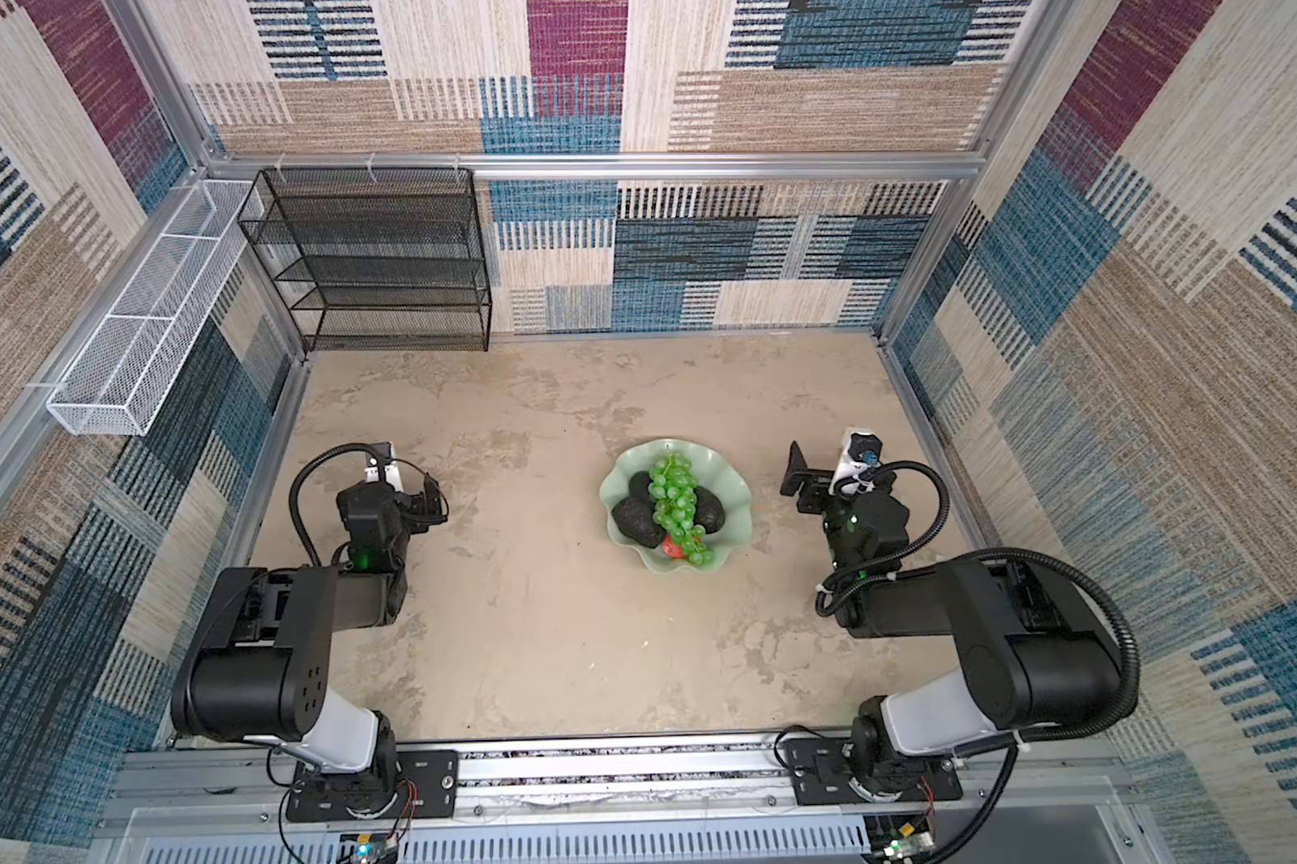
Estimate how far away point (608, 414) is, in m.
1.109
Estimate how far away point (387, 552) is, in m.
0.734
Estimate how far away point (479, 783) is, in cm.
76.4
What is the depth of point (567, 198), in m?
1.044
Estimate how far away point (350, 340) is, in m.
1.249
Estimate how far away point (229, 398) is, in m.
1.029
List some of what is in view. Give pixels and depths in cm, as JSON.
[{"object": "black wire mesh shelf rack", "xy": [363, 258], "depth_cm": 112.3}, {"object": "aluminium corner frame post", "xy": [929, 268], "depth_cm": 112.5}]
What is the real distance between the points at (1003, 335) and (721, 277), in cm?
46.5
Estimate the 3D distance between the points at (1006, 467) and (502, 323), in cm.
89.9
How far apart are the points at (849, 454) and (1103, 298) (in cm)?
36.0
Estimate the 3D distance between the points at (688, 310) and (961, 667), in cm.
83.9
